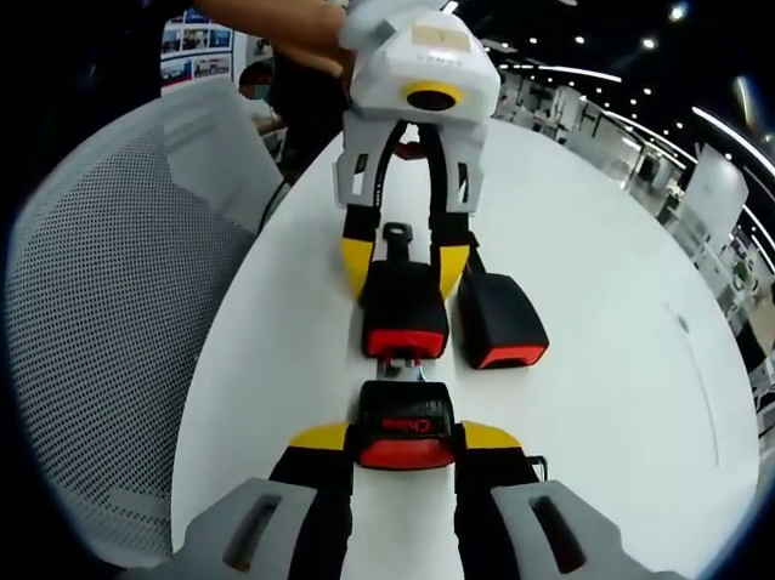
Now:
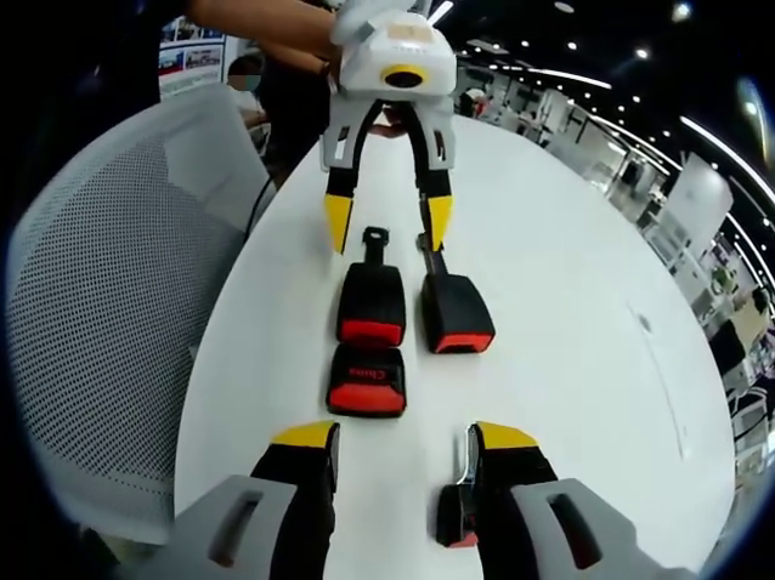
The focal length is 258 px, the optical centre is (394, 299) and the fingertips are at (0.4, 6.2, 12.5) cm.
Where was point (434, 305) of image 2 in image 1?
[476, 312]
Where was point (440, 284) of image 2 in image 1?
[481, 287]
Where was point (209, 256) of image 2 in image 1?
[215, 257]
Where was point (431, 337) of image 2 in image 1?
[474, 350]
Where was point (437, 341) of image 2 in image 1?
[483, 355]
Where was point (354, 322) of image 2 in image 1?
[382, 331]
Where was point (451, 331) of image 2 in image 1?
[499, 344]
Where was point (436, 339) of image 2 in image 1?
[481, 352]
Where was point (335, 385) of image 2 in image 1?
[367, 416]
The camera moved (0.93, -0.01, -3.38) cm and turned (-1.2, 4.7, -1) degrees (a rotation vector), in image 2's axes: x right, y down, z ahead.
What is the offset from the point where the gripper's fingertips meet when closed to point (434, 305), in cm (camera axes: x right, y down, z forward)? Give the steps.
Match in image 1: (476, 312)
Lens distortion: too large to triangulate
Depth by eye ≈ 20.2 cm
Right of the camera = (x - centre x) * depth / focal length = (434 - 394) * 20.2 / 258 = 3.1 cm
Down from the camera = (y - centre y) * depth / focal length = (305 - 299) * 20.2 / 258 = 0.5 cm
From the fingertips = (right, down, depth) - fingertips = (3.1, 0.5, 20.2) - (0.4, 6.2, 12.5) = (2.7, -5.7, 7.7) cm
Would closing now pinch that exact spot? no
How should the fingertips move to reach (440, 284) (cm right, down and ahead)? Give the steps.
Match in image 1: (481, 287)
Lens distortion: too large to triangulate
Depth by eye ≈ 21.7 cm
Right of the camera = (x - centre x) * depth / focal length = (440 - 394) * 21.7 / 258 = 3.9 cm
Down from the camera = (y - centre y) * depth / focal length = (284 - 299) * 21.7 / 258 = -1.3 cm
From the fingertips = (right, down, depth) - fingertips = (3.9, -1.3, 21.7) - (0.4, 6.2, 12.5) = (3.5, -7.5, 9.2) cm
Would closing now pinch that exact spot? no
